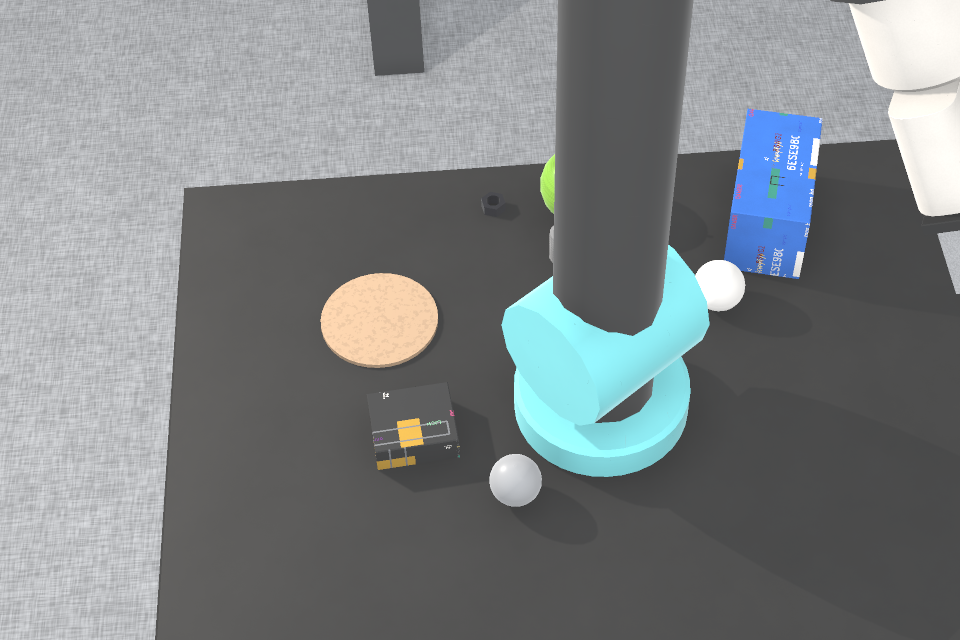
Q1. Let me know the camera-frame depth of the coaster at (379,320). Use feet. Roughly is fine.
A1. 4 ft.

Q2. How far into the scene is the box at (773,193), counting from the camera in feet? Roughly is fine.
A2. 4 ft.

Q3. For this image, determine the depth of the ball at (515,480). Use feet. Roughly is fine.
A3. 4 ft.

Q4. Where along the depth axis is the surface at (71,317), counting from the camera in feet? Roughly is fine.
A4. 8 ft.

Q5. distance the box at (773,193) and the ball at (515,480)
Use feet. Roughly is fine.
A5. 1 ft.

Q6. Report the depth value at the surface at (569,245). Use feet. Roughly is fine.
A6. 4 ft.

